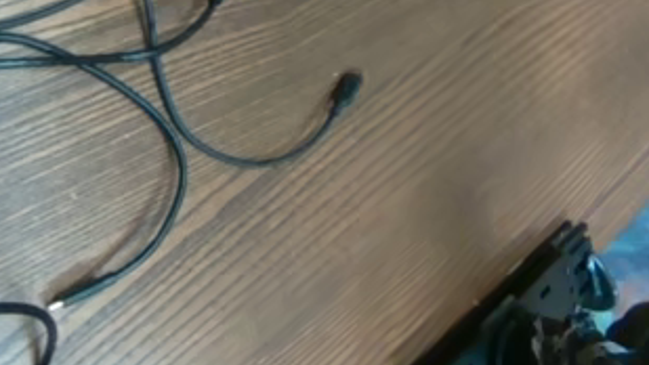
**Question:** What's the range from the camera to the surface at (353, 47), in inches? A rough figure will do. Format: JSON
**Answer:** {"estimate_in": 18}

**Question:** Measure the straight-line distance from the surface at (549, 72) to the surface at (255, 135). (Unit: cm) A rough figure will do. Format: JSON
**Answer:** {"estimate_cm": 33}

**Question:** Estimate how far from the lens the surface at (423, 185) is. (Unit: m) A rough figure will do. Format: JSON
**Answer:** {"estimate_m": 0.52}

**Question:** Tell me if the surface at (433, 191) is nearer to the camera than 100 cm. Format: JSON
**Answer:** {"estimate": true}

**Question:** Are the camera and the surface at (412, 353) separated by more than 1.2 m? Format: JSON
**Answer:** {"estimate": false}

